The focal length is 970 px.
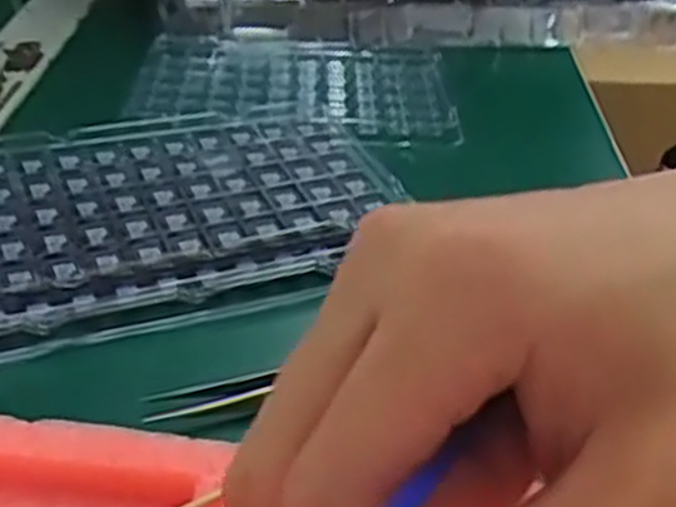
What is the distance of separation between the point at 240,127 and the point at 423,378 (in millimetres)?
308

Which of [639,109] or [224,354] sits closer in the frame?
[224,354]

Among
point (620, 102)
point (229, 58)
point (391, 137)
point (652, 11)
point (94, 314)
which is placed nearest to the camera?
point (94, 314)

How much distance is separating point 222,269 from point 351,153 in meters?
0.10

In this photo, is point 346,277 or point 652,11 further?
point 652,11

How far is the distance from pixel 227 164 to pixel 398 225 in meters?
0.25

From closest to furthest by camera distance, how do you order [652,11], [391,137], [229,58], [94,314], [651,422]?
[651,422] < [94,314] < [391,137] < [229,58] < [652,11]

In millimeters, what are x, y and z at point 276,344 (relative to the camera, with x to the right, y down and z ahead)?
(-23, 34, 360)

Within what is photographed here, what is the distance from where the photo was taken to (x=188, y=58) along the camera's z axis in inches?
21.35

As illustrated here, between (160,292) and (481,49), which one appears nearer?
(160,292)

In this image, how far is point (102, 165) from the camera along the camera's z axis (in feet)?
1.33

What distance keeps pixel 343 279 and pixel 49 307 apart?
0.587 ft

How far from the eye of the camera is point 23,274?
341 mm

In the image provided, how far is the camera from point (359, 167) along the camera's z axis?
41.5cm

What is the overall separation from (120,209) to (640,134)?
161.0 centimetres

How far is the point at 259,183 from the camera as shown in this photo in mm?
401

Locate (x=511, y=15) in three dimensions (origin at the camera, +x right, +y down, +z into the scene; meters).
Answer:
(0.106, -0.145, 0.591)

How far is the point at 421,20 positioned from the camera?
58.0cm

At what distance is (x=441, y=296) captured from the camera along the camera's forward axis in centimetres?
15.5

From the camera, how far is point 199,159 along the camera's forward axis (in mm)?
419

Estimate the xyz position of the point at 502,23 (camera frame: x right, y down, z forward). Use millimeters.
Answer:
(100, -140, 588)

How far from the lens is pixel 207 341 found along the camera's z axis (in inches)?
13.79

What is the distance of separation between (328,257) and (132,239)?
74mm
